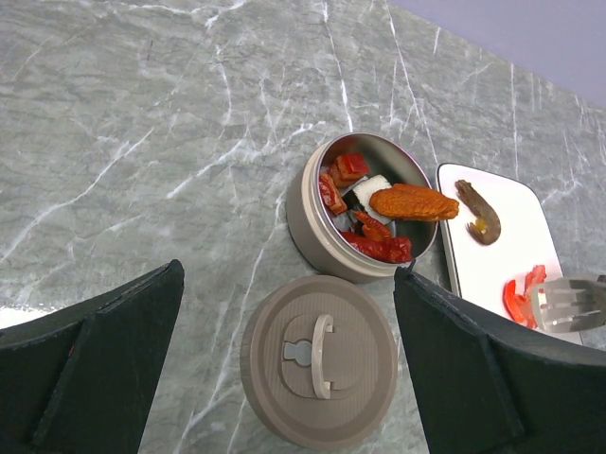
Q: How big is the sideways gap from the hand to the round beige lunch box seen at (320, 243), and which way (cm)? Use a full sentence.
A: The horizontal offset in the image from the tool tip to the round beige lunch box seen at (320, 243) is 1.8 cm right.
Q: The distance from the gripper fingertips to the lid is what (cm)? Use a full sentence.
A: From the end effector fingertips to the lid it is 10.4 cm.
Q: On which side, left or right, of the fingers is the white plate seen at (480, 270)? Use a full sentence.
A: In the photo, the white plate is found to the right of the gripper.
